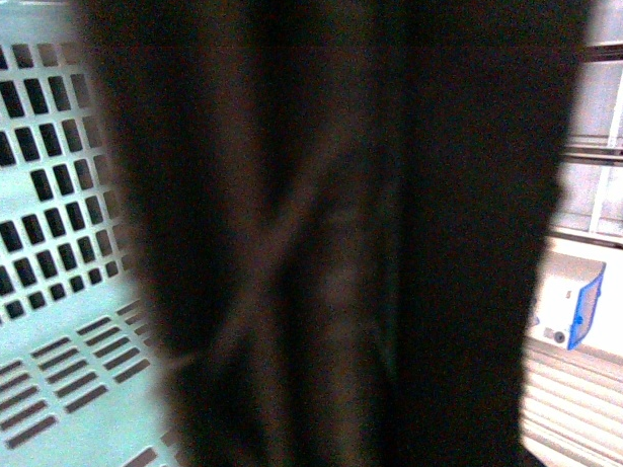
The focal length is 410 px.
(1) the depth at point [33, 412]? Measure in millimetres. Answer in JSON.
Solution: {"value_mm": 236}
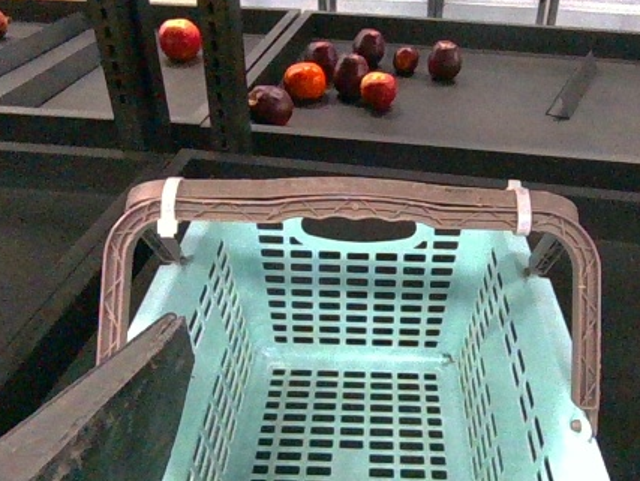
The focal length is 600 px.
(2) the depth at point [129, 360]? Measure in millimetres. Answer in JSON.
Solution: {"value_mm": 89}
